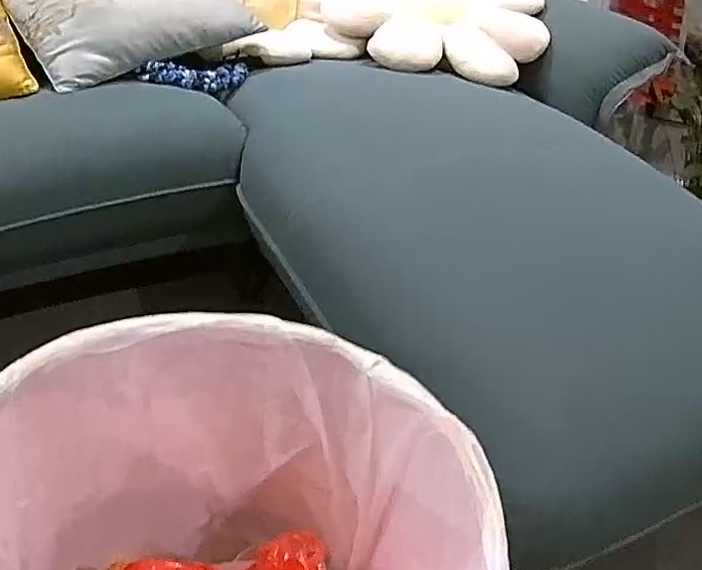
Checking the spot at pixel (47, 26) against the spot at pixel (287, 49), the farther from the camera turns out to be the spot at pixel (287, 49).
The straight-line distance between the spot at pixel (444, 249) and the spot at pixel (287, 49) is 75.5 cm.
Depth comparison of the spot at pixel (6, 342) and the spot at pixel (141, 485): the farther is the spot at pixel (6, 342).
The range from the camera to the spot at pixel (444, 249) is 66.7 cm.
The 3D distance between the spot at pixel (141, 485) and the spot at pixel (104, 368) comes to 9.3 cm.
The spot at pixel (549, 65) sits 127.0 cm from the camera.
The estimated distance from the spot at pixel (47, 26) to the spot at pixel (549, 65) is 100.9 cm.
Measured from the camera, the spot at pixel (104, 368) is 29.6 cm away.
